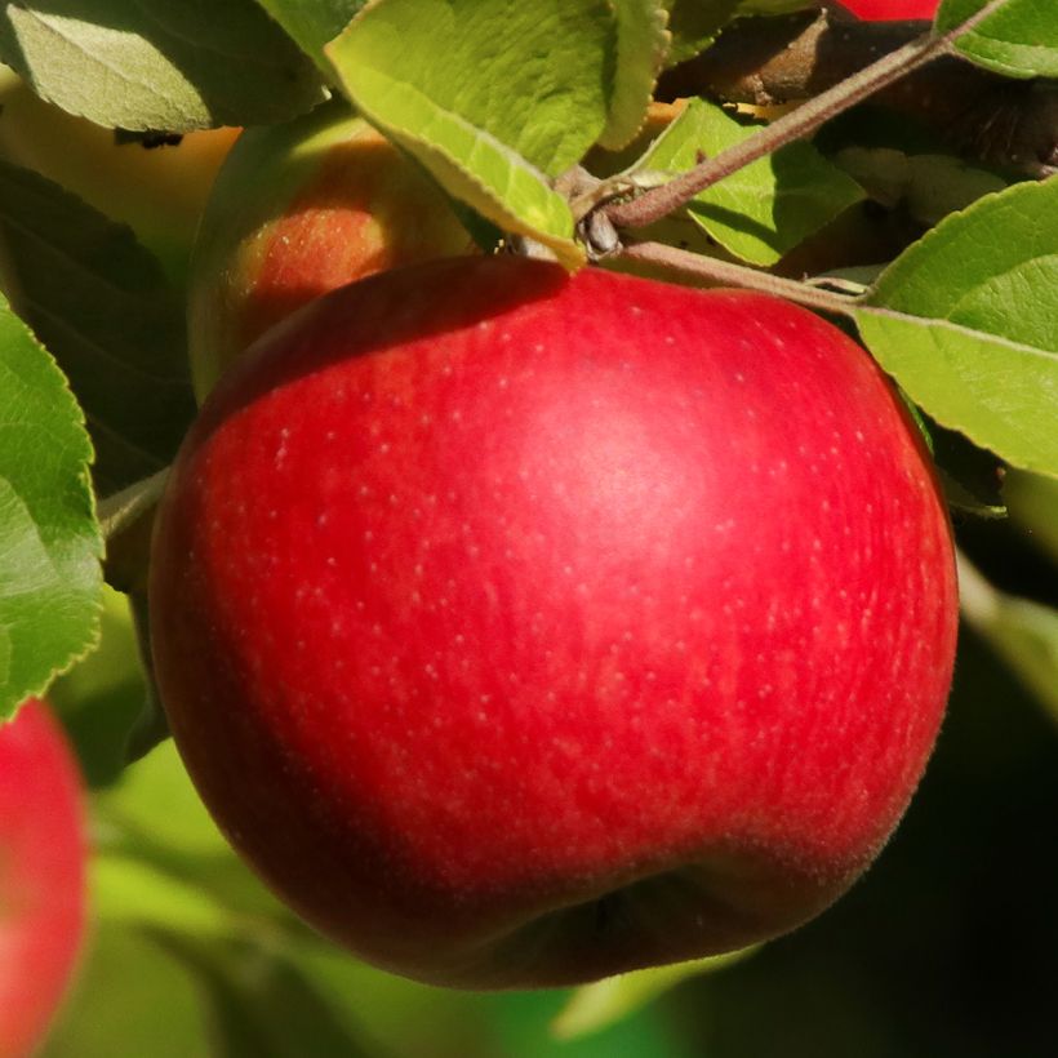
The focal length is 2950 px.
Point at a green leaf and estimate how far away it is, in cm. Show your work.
Pixel: (755, 187)
Endpoints: (659, 138), (827, 221)
Span in the image = sqrt((827 - 659)^2 + (221 - 138)^2) = 187 px
True span ≈ 1.9 cm
Depth = focal length * true span / span in the image = 2950 * 1.9 / 187 = 30.0 cm
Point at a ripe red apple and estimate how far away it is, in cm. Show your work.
Pixel: (551, 618)
Endpoints: (151, 605), (951, 631)
Span in the image = sqrt((951 - 151)^2 + (631 - 605)^2) = 800 px
True span ≈ 7.4 cm
Depth = focal length * true span / span in the image = 2950 * 7.4 / 800 = 27.3 cm
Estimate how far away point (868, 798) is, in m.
0.287
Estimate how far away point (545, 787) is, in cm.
26.9
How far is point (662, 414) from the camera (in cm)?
27.0
